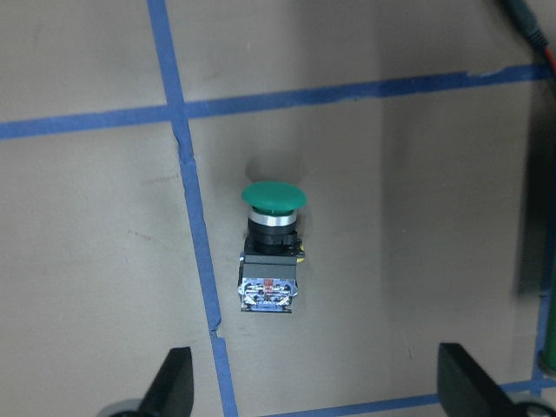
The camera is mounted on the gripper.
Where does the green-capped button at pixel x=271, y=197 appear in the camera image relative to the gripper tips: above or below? above
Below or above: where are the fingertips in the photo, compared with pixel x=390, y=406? above
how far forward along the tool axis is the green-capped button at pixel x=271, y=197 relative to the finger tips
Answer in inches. 3
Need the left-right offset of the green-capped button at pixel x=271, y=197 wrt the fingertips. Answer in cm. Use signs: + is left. 2
